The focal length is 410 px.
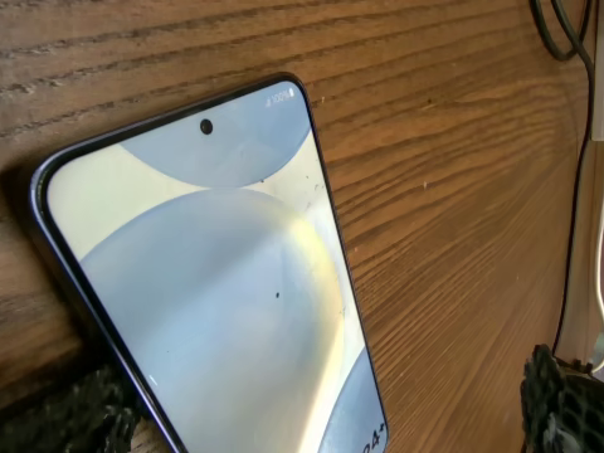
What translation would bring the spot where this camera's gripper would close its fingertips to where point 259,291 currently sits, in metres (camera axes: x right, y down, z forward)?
(-0.019, -0.015, 0.024)

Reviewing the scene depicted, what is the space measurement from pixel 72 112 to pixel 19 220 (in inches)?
0.94

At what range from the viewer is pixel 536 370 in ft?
0.287

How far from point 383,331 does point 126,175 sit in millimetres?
127

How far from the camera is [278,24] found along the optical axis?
118mm

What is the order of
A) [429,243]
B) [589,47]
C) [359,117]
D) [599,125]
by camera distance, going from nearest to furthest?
1. [359,117]
2. [429,243]
3. [589,47]
4. [599,125]

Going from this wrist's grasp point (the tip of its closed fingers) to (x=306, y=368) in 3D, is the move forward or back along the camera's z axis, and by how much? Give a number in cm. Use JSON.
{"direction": "forward", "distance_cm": 4.2}

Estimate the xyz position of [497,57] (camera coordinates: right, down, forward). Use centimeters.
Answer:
(11.0, -9.5, 22.0)

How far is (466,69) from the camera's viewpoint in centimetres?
19.7

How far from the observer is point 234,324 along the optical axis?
11.3cm

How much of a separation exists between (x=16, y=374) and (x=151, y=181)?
0.047m

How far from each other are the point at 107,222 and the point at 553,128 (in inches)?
13.14

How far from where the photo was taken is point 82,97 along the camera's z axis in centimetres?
8.8

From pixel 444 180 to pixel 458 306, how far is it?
7.7cm

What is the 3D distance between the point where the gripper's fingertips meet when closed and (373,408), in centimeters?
9.3

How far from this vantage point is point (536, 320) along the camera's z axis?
34.0 centimetres

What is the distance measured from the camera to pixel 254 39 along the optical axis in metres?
0.113

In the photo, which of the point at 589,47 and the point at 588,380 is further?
the point at 589,47

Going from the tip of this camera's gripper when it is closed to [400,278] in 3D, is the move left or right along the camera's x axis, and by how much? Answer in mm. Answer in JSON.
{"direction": "right", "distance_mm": 38}

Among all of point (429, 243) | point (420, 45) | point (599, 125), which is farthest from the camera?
point (599, 125)

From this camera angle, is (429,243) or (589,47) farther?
(589,47)

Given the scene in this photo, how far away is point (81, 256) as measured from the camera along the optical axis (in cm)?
8.5

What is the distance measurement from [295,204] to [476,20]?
5.98 inches

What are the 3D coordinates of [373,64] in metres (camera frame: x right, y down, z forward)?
(0.026, -0.060, 0.149)

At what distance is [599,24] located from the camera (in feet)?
1.185

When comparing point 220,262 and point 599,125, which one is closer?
point 220,262

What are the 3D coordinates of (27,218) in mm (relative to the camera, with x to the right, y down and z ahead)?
(-52, -2, 81)
